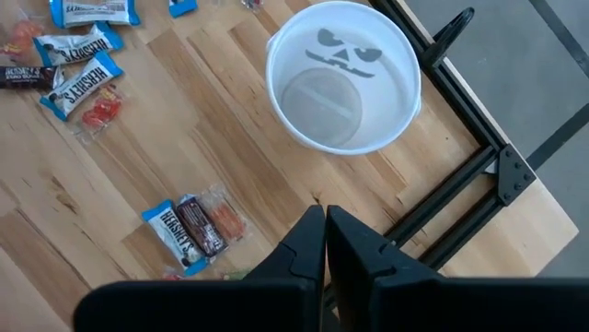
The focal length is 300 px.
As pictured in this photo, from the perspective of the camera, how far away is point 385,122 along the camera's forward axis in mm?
333

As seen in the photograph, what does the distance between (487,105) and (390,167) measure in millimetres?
1274

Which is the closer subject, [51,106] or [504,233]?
[51,106]

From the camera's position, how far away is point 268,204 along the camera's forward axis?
0.38 meters

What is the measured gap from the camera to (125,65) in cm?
36.3

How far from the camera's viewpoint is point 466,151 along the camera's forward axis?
416 millimetres

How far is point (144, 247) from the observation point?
0.35 m

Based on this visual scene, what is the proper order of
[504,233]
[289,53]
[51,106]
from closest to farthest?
[289,53] → [51,106] → [504,233]

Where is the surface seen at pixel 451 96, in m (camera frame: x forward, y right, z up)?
(0.407, 0.206, 0.095)

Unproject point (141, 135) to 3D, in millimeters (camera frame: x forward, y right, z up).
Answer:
(360, -194, 38)

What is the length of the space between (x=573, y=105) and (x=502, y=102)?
0.39 metres

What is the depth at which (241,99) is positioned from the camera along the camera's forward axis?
380 mm

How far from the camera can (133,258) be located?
34.8cm

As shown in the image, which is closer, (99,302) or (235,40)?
(99,302)

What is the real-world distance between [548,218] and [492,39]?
1.34 m

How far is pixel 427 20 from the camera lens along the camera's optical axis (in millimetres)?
1382

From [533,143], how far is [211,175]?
63.22 inches

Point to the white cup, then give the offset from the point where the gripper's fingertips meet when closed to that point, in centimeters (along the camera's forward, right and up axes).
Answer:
(342, 76), offset (28.1, 4.4, 13.6)
